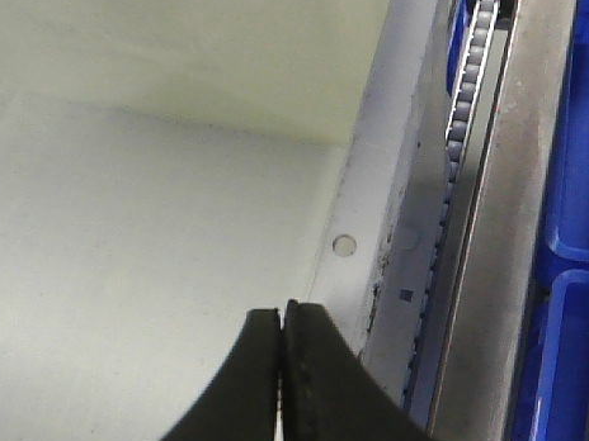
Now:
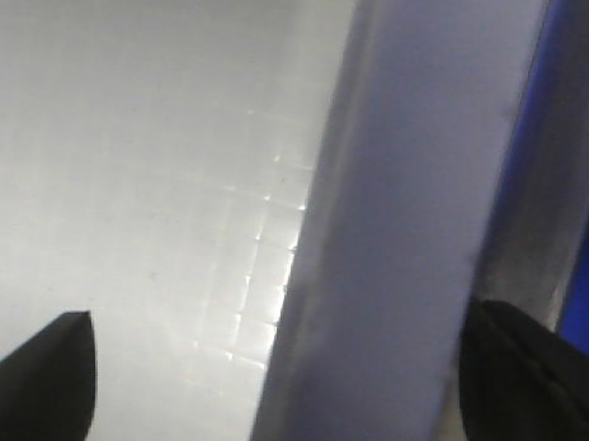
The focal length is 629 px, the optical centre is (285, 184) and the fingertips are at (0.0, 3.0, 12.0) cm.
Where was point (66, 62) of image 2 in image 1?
[156, 208]
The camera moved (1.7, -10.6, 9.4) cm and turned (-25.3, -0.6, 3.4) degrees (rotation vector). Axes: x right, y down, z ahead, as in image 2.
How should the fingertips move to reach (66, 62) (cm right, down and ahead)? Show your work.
Match in image 1: (156, 208)
Lens distortion: small
With the camera's turn undone = (156, 208) rotated by (25.3, 0.6, -3.4) degrees = (145, -76)
Shift in y = -76 − 62 = -138 px
Pixels from centre = -76 − 184 = -260 px
Depth = (focal length × move down − pixels from centre × move ahead) / shift = (629 × (-10.6) − (-260) × 9.4) / (-138) = (-6667.4 − (-2444)) / (-138) = -4223.4 / (-138) = 30.6 cm
Right of the camera = (x − centre x) × depth / focal length = (66 − 285) × 30.6 / 629 = -10.7 cm
Down from the camera = (y − centre y) × depth / focal length = (62 − 184) × 30.6 / 629 = -5.9 cm
From the fingertips = (right, down, depth) − fingertips = (-10.7, -5.9, 30.6) − (0.0, 3.0, 12.0) = (-10.7, -8.9, 18.6) cm
Between the fingers? no
